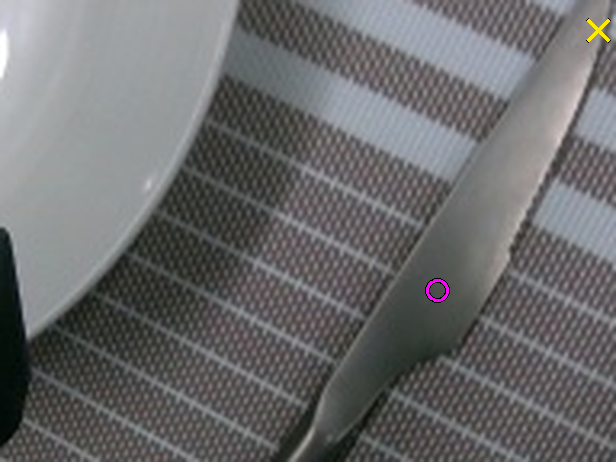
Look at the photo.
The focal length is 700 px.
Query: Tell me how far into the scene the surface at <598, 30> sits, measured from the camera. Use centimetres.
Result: 16.4 cm
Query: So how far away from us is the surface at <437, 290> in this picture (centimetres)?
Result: 16.6 cm
